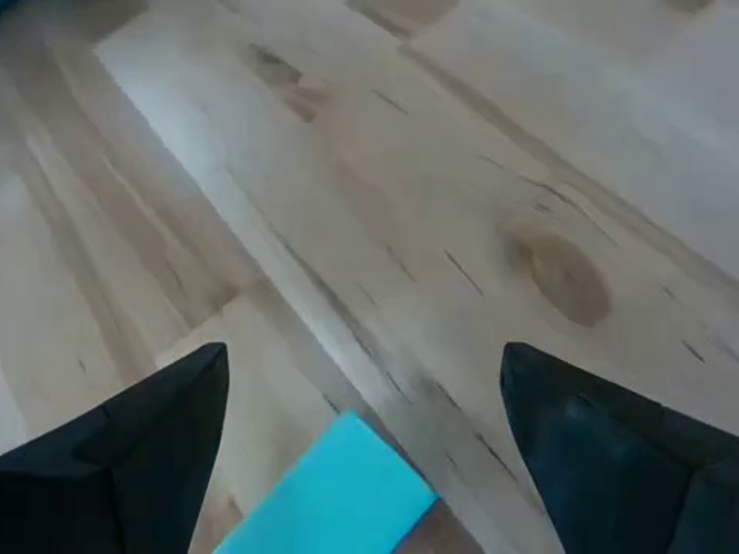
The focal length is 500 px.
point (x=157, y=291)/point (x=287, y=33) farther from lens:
point (x=287, y=33)
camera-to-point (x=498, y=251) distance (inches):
5.9
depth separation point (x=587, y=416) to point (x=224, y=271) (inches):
3.0
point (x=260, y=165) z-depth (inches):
6.8
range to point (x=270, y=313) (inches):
5.9
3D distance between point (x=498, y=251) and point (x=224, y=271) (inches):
3.3
